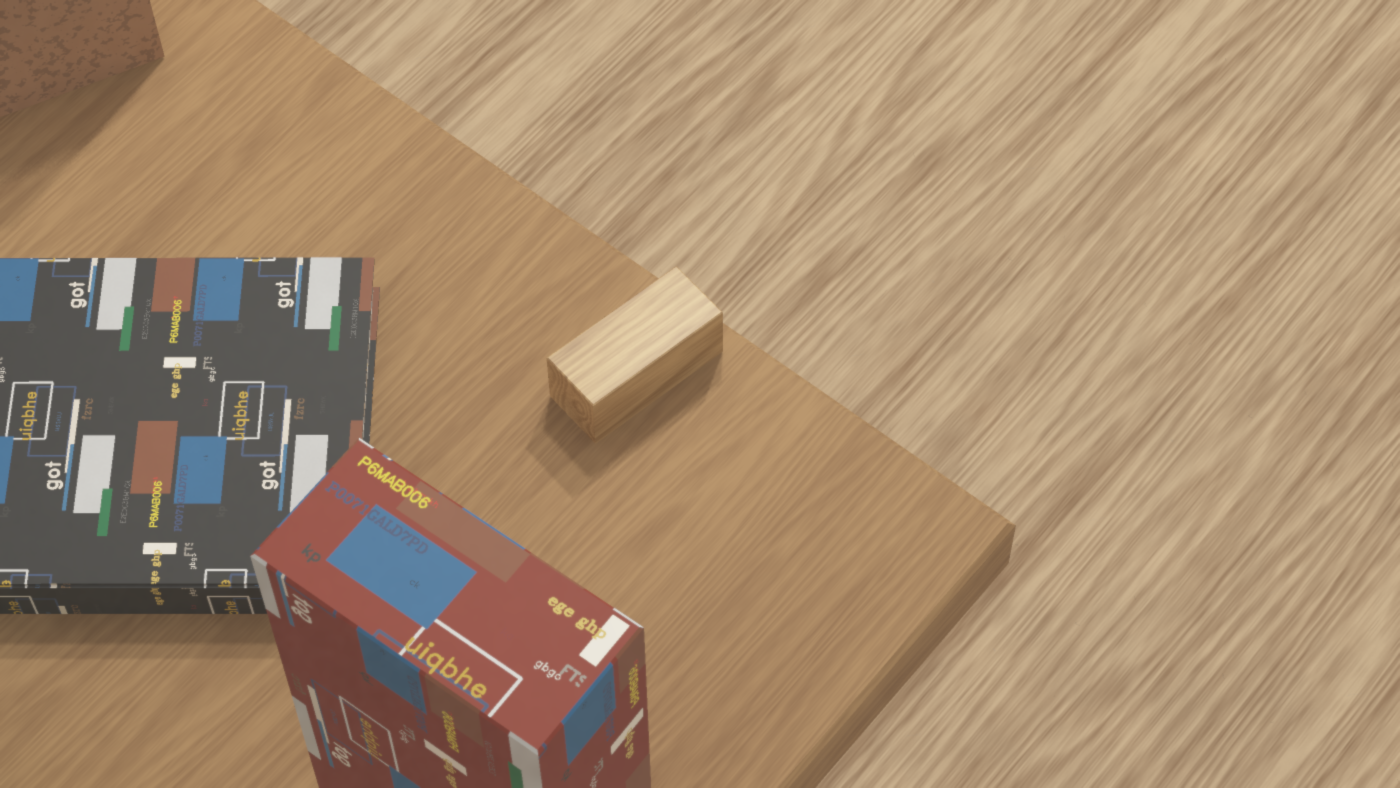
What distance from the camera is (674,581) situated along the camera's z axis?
2.923 ft

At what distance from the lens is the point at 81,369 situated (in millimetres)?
909

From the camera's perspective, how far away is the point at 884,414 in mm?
1843

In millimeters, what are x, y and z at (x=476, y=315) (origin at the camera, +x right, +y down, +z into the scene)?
(-73, -26, 941)

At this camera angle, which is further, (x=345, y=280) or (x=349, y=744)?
(x=345, y=280)

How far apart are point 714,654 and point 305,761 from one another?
0.417 feet

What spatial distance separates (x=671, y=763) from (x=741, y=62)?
117.7cm

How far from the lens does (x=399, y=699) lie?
0.711 meters

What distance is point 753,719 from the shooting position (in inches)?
34.14

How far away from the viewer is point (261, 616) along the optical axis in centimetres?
88.5

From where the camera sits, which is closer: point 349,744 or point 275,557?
point 275,557

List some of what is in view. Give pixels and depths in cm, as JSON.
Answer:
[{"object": "block", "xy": [635, 354], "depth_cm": 90.5}]

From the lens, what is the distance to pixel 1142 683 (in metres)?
1.746

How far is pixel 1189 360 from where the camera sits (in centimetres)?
186.3

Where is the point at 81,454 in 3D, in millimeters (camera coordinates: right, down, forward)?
(-191, 19, 893)

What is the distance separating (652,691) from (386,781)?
121mm

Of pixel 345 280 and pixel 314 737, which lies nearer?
pixel 314 737
